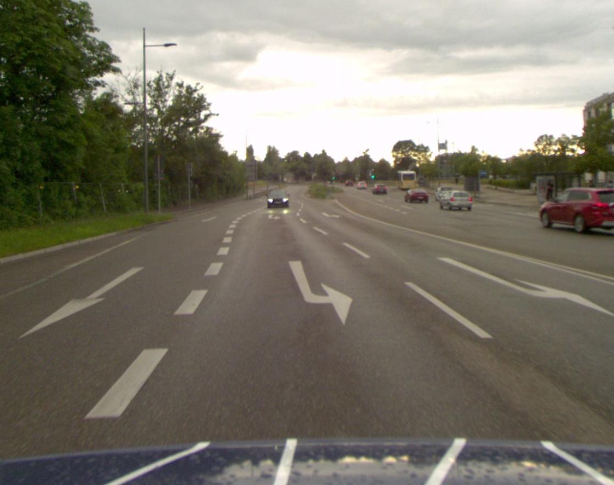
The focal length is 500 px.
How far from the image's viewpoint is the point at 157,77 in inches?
1852

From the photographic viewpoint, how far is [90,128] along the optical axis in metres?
27.3

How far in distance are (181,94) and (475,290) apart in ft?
149

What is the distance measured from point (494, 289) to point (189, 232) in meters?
13.9

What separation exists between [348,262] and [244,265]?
7.58ft

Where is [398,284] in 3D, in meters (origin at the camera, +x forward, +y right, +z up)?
(8.50, 1.51, -0.66)

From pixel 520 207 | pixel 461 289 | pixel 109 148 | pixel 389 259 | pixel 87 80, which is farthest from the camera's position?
pixel 520 207

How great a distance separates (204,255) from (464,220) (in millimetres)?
15180

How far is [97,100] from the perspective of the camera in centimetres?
3286

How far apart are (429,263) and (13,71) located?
838 inches

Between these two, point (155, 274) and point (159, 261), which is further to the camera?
point (159, 261)

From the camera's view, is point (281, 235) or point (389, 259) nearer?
point (389, 259)

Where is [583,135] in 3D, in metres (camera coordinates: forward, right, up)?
(32.44, 17.90, 7.08)

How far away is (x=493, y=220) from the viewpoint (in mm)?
24524

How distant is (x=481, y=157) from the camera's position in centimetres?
5478

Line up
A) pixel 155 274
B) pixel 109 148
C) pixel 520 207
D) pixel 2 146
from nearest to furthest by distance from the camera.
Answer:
pixel 155 274
pixel 2 146
pixel 109 148
pixel 520 207

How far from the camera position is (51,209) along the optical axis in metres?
24.1

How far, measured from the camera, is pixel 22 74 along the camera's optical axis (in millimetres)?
22728

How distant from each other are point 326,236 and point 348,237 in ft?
3.55

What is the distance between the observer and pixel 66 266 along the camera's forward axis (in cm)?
1183

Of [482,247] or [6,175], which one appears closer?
[482,247]

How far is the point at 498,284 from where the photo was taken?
843 centimetres

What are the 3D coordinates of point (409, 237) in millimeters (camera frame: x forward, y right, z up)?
(16096, 3252, 216)
